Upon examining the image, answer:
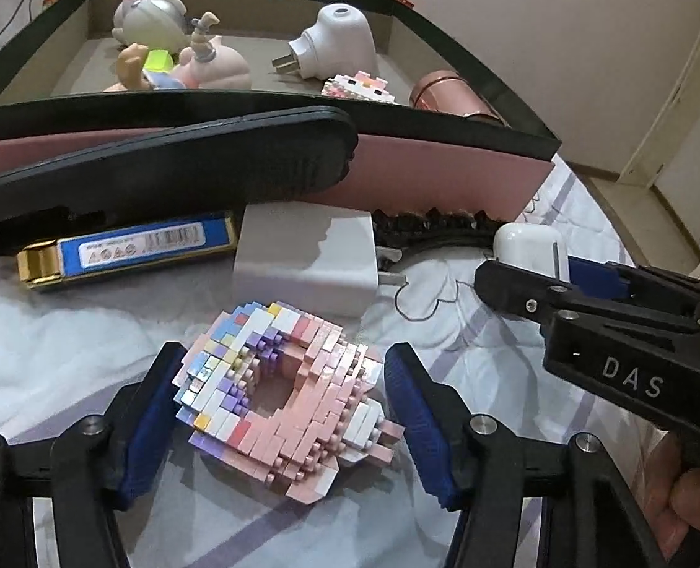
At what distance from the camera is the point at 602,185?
2.267 metres

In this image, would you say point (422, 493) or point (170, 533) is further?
point (422, 493)

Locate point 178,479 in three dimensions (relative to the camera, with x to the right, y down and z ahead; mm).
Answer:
(-46, 57, 90)

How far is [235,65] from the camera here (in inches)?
5.90

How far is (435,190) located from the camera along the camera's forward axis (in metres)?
0.168

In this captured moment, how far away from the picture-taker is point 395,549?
0.314ft

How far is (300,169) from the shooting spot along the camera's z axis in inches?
4.73

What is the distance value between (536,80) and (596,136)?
2.803 ft

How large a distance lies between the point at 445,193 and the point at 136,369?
147mm

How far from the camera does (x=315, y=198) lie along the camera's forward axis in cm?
14.9

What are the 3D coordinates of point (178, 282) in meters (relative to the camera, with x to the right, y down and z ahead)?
(-0.060, 0.000, 0.125)

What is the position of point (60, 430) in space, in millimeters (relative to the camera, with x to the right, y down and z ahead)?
(-81, 46, 82)

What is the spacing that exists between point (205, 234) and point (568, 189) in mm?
273

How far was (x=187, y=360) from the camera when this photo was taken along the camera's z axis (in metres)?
0.095

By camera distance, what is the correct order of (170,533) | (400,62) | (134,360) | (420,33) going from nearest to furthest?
(170,533)
(134,360)
(420,33)
(400,62)

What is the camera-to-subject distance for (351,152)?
11.9 cm

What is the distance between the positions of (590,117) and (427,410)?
7.812ft

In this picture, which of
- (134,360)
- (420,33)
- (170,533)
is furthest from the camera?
(420,33)

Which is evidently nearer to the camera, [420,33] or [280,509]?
[280,509]

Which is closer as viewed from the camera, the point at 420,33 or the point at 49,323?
the point at 49,323

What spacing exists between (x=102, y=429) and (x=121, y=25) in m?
0.270

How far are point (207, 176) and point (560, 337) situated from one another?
117 mm

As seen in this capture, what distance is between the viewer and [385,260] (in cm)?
15.5
